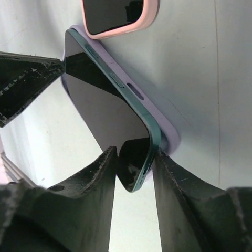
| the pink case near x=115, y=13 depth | 14.6 cm. |
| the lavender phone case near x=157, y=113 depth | 14.8 cm. |
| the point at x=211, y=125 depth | 12.4 cm. |
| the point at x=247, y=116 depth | 10.7 cm. |
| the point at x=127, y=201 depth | 21.5 cm. |
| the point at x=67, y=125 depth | 27.9 cm. |
